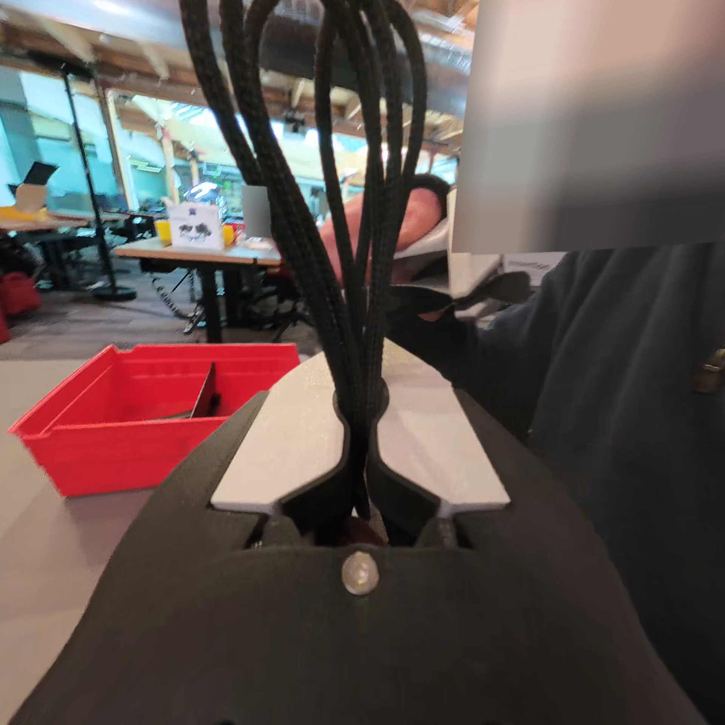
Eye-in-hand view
### Along the viewing direction, how far away is the dark sleeve seen at <510, 363> in mm? No need to be exact. Answer in a sentence.
The dark sleeve seen at <510, 363> sits about 381mm away.

### I'd like the distance from the camera to the spot at <408, 8>. Measure in mm. No need to be exact. Tell me briefly.
3055mm or so.

### How far does the camera sit from the spot at <37, 223> in mm? No need to be exact. Tell me briefly.
Close to 2541mm.

### From where the camera sits, does the spot at <343, 715> lie nearer than the red bin seen at <118, 431>? (yes/no)
Yes

### Checking: how far is the spot at <293, 310> from my camera right now in mm? No need to be exact. Answer in a sentence.
It's 2785mm away.

### dist the dark sleeve seen at <510, 363> to the red bin seen at <118, 431> in mm? No need to be exact. Answer in a sentence.
I'd say 446mm.

### Measure how far the spot at <27, 300> and the spot at <37, 223> are from each other. Measure in mm. No need to be exact. Tell me briefly.
Approximately 649mm.

### Find the depth of the spot at <591, 293>. Measure in mm. No need to be exact. Answer in a sentence.
That's 291mm.

